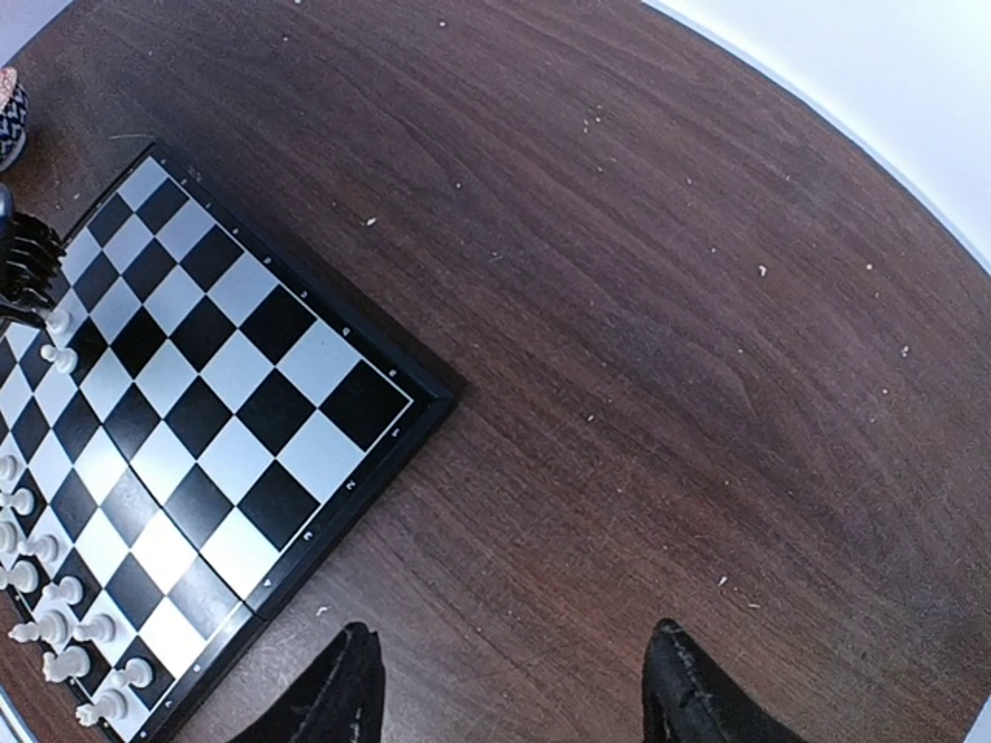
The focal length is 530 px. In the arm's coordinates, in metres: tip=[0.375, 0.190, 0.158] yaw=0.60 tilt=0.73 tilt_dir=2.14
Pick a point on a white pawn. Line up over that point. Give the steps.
White pawn: at (112, 705)
Going straight down, the gripper lands at: (503, 581)
Offset right in the picture ≈ -0.208 m
Offset up in the picture ≈ -0.087 m
Picture right, in the arm's axes = (cos(yaw), sin(yaw)) = (cos(0.60), sin(0.60)) = (0.825, 0.565)
Picture up, in the arm's axes = (-sin(yaw), cos(yaw)) = (-0.565, 0.825)
Move = offset right * picture right + offset up * picture up = -0.208 * (0.825, 0.565) + (-0.087) * (-0.565, 0.825) = (-0.122, -0.189) m
Target = tip + move = (0.375, 0.190) + (-0.122, -0.189) = (0.253, 0.001) m
Distance to move = sqrt((-0.122)^2 + (-0.189)^2) = 0.225 m
Lined up before moving (within 0.02 m)? 0.225 >= 0.02, so no
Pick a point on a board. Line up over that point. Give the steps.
Board: at (236, 414)
Going straight down, the gripper lands at: (503, 581)
Offset right in the picture ≈ -0.129 m
Offset up in the picture ≈ 0.076 m
Picture right, in the arm's axes = (cos(yaw), sin(yaw)) = (cos(0.60), sin(0.60)) = (0.825, 0.565)
Picture up, in the arm's axes = (-sin(yaw), cos(yaw)) = (-0.565, 0.825)
Move = offset right * picture right + offset up * picture up = -0.129 * (0.825, 0.565) + 0.076 * (-0.565, 0.825) = (-0.149, -0.010) m
Target = tip + move = (0.375, 0.190) + (-0.149, -0.010) = (0.226, 0.180) m
Distance to move = sqrt((-0.149)^2 + (-0.010)^2) = 0.149 m
Lined up before moving (within 0.02 m)? 0.149 >= 0.02, so no
